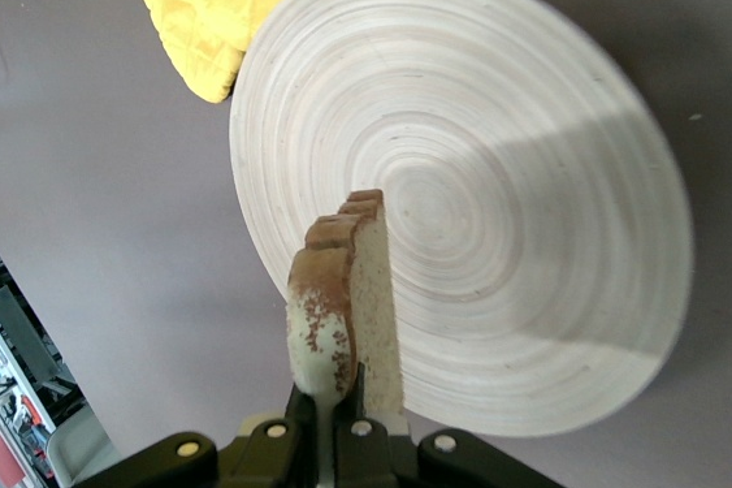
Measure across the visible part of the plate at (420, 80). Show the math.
Physical size ≈ 27.7 cm
Edge pixels: (271, 14), (658, 369)
Size in pixels = sqrt((658 - 271)^2 + (369 - 14)^2) = 525 px
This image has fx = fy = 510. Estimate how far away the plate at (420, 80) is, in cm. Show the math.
Distance = focal length * physical size / size in pixels = 510 * 27.7 / 525 = 26.9 cm
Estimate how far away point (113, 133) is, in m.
0.581
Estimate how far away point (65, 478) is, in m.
1.486
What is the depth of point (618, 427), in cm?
31.7
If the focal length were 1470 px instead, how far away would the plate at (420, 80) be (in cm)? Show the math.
Distance = focal length * physical size / size in pixels = 1470 * 27.7 / 525 = 77.6 cm
